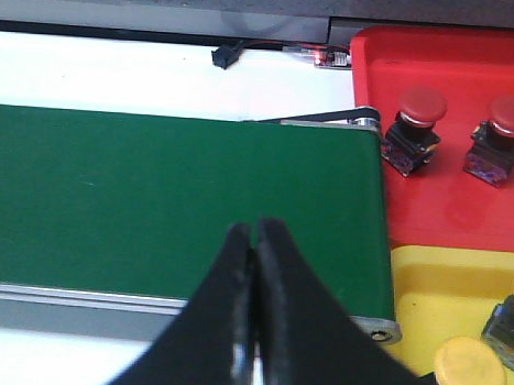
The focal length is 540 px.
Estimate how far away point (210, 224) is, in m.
0.364
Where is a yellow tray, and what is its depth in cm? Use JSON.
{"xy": [448, 290], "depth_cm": 39.6}
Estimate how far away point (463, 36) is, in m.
0.551
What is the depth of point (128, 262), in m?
0.344
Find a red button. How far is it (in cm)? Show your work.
Location: (422, 103)
Opposite edges: (400, 105), (446, 105)
Size in pixels = 446 − 400 = 46 px
Physical size ≈ 3.5 cm
Depth = focal length × physical size / size in pixels = 540 × 3.5 / 46 = 41.1 cm
